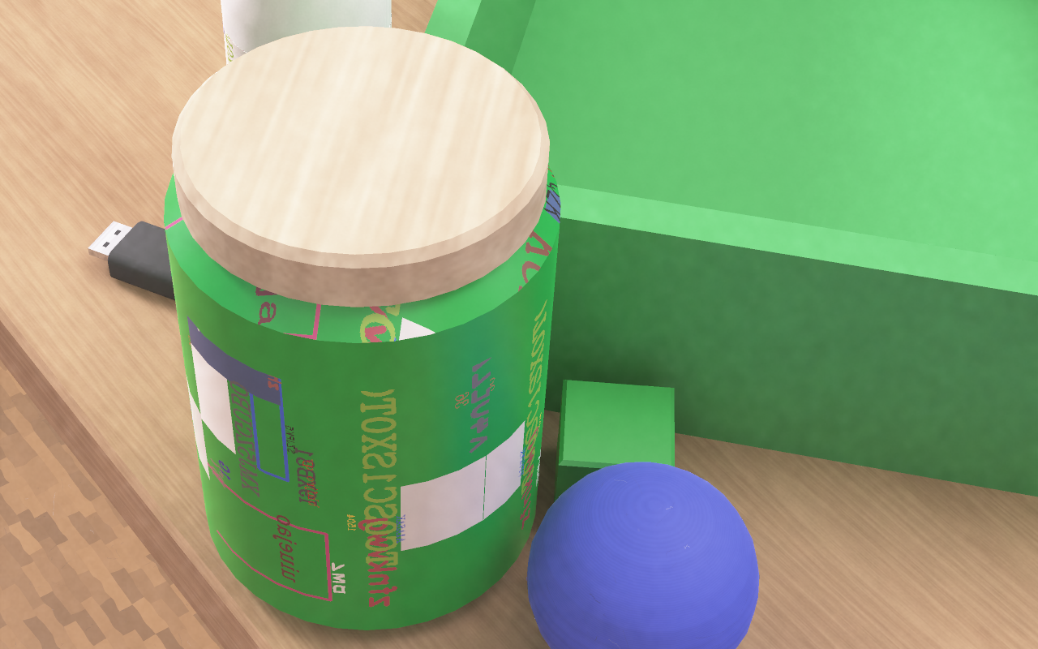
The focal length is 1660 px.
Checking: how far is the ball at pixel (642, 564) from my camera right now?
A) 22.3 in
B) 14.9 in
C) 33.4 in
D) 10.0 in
B
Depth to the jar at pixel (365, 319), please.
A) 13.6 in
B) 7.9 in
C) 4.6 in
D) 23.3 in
A
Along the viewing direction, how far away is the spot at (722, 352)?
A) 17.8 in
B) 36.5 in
A
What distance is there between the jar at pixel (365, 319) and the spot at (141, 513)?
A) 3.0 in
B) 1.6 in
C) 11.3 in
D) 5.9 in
D
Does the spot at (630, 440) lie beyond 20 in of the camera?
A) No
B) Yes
A
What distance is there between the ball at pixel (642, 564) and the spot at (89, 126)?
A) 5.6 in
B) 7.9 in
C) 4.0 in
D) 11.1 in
D
